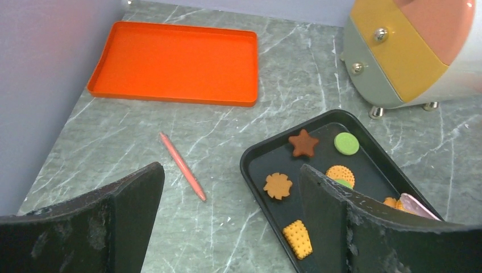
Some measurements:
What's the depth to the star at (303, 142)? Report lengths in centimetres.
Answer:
about 42.4cm
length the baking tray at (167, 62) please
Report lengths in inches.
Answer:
about 12.8in
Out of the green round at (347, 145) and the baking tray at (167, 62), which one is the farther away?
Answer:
the baking tray
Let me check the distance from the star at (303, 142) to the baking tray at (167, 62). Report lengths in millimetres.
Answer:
about 322mm
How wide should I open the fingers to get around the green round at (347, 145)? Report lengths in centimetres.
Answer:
about 4.4cm
